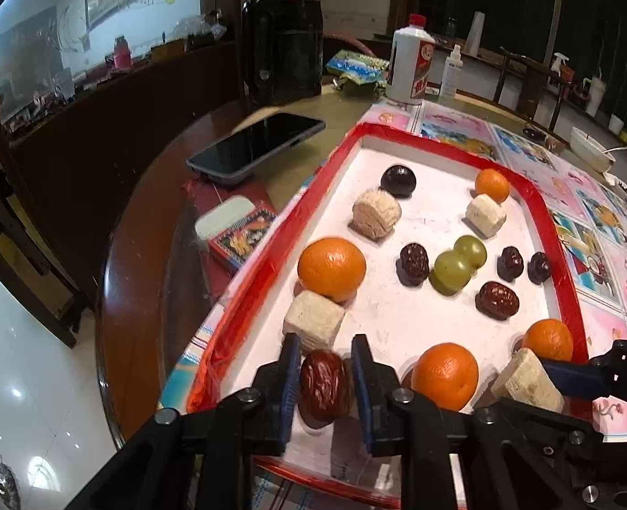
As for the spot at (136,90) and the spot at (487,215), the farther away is the spot at (136,90).
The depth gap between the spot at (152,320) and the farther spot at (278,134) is 11.1 cm.
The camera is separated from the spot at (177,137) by 41.7 cm.
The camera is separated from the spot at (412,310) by 15.4 cm.
